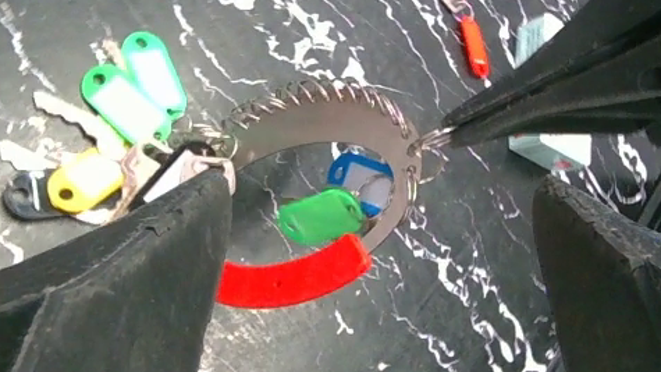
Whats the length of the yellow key From one end to the other, the yellow key is roughly 3.2 cm.
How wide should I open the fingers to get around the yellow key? Side to side, the width of the yellow key is about 2.2 cm.
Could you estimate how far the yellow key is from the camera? The yellow key sits 27.1 cm from the camera.
